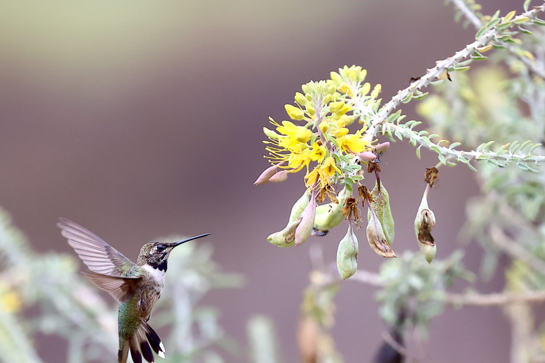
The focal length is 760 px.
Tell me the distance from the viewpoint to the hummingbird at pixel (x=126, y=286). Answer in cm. 31.5
